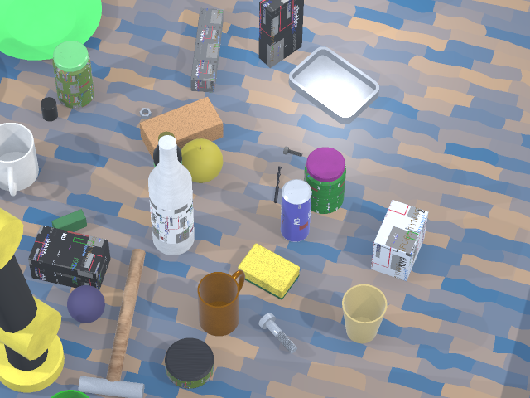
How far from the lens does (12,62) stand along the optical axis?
3.388 metres

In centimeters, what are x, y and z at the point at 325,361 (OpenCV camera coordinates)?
(10.6, 28.4, 303.5)

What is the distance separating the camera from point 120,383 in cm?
297.9

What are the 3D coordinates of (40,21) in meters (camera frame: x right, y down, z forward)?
(-0.445, -0.352, 3.440)

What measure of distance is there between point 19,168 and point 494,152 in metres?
0.889

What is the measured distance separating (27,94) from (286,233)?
0.595 metres

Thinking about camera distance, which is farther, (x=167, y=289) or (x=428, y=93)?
(x=428, y=93)

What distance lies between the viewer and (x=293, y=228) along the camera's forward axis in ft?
10.256

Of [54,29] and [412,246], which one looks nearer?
[412,246]

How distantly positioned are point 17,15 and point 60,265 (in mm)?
633

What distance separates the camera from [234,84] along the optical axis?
11.036 ft

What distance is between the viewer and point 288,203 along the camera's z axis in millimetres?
3065

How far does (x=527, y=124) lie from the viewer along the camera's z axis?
3319mm

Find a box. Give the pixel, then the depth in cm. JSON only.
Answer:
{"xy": [280, 29], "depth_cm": 331.0}

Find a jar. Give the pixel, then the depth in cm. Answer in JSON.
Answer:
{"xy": [325, 179], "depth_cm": 310.6}

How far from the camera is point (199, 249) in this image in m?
3.158

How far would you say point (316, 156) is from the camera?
312.8 cm

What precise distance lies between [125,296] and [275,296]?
0.876 ft
